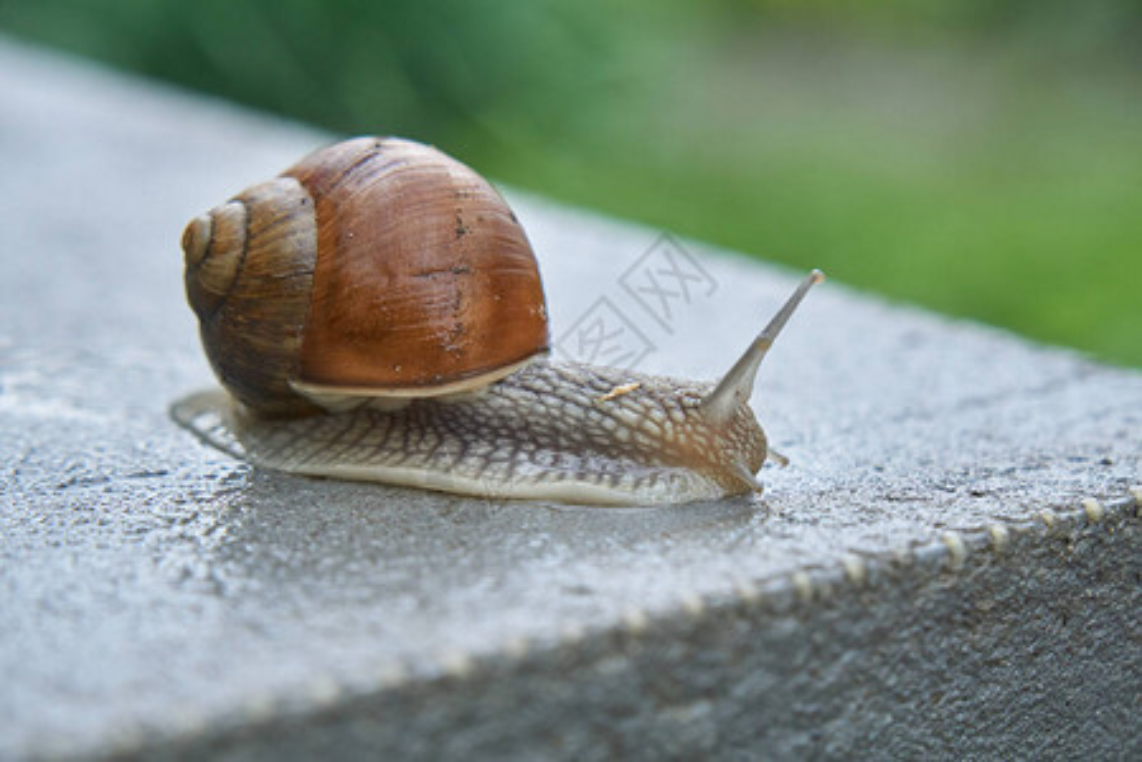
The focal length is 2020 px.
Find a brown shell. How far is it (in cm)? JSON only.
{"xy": [364, 280], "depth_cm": 20.6}
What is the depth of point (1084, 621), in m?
0.20
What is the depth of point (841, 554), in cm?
18.8
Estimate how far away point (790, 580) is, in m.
0.18
